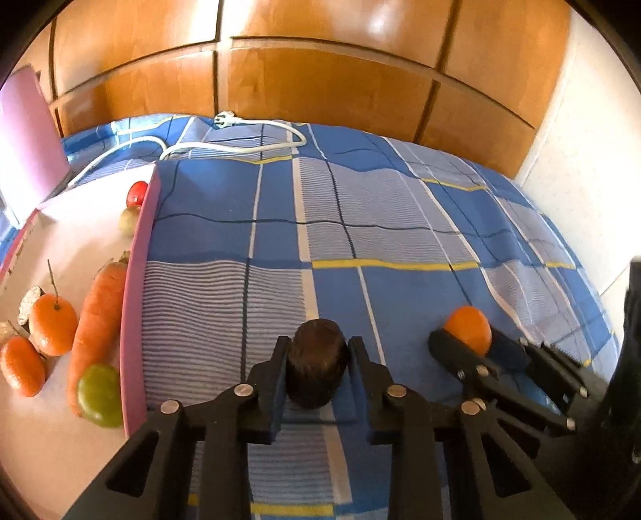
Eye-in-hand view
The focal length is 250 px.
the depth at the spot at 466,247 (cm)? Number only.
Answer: 22
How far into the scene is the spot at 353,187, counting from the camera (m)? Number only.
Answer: 0.25
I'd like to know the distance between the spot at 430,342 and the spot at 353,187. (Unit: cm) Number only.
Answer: 18
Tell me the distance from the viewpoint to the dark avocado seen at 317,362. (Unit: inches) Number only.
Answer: 4
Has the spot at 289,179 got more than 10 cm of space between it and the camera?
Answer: yes
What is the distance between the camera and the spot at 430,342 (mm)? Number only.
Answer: 141
